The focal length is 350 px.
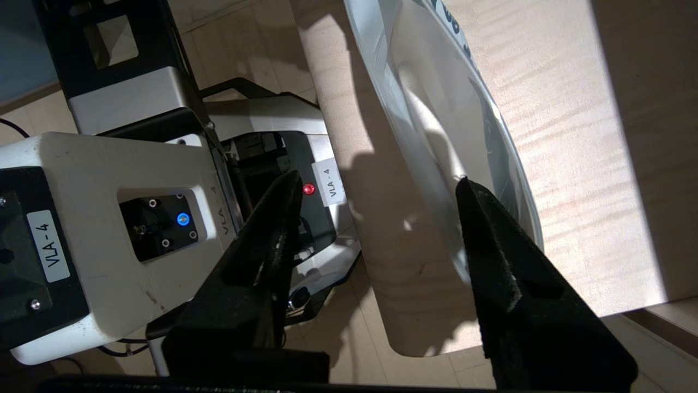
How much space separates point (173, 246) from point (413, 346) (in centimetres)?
33.4

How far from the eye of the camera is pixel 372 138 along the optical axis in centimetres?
27.5

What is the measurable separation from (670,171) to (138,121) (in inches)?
20.78

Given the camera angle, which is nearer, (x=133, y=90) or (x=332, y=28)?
(x=332, y=28)

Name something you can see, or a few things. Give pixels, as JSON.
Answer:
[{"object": "bag", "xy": [436, 109]}]

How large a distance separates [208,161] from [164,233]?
11.3cm

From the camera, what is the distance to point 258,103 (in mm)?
815

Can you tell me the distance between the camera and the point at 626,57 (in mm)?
254

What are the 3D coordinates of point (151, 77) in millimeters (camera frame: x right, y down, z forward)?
(-241, -142, 425)

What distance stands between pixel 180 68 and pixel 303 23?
0.748 ft

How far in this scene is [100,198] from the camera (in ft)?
0.789

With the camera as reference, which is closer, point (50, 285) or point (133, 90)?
point (50, 285)

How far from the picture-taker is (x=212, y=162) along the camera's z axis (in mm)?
452

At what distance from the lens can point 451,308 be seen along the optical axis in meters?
0.275

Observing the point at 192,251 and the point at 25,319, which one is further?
the point at 192,251

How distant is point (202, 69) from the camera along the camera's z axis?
1.085m

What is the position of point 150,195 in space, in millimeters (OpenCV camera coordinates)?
(-189, 0, 333)

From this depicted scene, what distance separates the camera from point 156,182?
1.037ft
